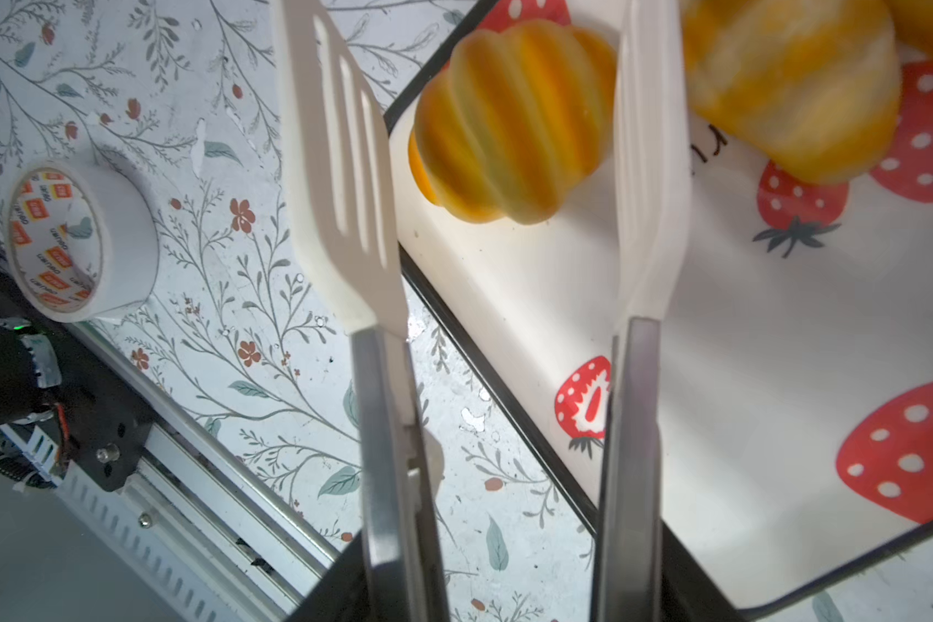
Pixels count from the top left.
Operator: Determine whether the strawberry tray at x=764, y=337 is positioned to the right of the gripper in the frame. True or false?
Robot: True.
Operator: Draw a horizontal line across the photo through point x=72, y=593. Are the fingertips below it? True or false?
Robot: False.
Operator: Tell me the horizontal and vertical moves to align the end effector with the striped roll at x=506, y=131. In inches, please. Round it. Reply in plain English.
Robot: To aim the arm at the striped roll at x=506, y=131, jog it 0 inches to the left and 3 inches up.
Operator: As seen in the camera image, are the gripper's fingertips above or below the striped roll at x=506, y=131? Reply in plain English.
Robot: In the camera image, the gripper's fingertips are below the striped roll at x=506, y=131.
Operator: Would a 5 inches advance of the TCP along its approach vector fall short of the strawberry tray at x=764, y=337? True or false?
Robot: False.
